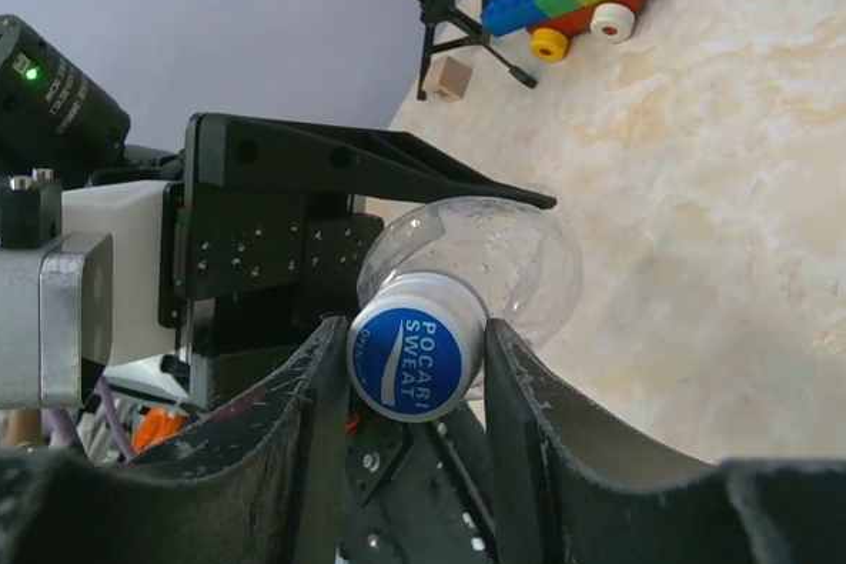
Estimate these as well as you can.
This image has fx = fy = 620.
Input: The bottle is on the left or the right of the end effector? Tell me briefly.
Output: Relative to the end effector, the bottle falls on the right.
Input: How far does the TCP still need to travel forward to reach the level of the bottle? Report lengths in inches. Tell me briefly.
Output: The bottle lies ahead of the gripper tips, along the gripper axis, by 1.5 inches.
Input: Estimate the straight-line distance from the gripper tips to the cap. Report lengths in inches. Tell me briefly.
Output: Straight-line range from the fingertips to the cap: 0.7 inches.
